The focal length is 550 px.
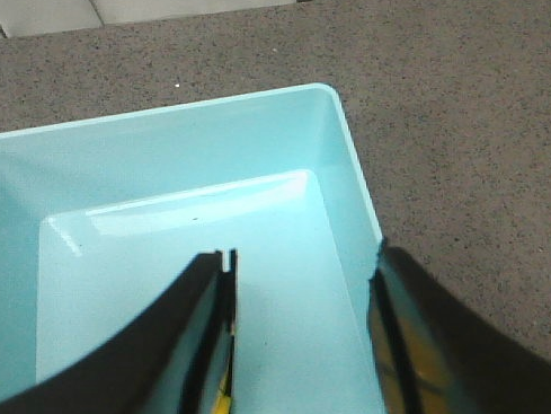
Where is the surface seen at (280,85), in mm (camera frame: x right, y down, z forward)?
(4, -111, 497)

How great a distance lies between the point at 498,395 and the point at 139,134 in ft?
1.10

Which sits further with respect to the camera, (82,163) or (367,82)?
(367,82)

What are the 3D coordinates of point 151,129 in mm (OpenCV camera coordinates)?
(-83, -52, 370)

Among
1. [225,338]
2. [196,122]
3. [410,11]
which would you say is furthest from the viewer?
[410,11]

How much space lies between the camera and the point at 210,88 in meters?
0.49

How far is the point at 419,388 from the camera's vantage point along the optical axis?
88mm

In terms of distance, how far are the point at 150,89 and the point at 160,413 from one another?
0.45m

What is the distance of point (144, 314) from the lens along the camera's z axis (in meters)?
0.09

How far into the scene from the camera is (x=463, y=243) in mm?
430

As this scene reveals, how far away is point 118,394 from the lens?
0.227ft

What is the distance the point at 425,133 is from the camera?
0.47 meters

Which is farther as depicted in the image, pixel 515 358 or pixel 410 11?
pixel 410 11

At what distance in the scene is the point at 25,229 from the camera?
0.41m

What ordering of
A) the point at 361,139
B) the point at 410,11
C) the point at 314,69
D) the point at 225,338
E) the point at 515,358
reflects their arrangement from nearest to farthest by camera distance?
the point at 515,358
the point at 225,338
the point at 361,139
the point at 314,69
the point at 410,11

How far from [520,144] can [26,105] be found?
1.407ft

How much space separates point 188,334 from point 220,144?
0.32 metres

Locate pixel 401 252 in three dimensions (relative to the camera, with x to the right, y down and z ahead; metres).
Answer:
(0.026, 0.009, 0.115)

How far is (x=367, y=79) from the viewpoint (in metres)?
0.50

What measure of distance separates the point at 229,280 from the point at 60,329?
32.2cm

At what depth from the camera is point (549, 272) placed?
41.9 centimetres

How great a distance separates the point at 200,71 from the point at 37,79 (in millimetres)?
143

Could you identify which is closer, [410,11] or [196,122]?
[196,122]
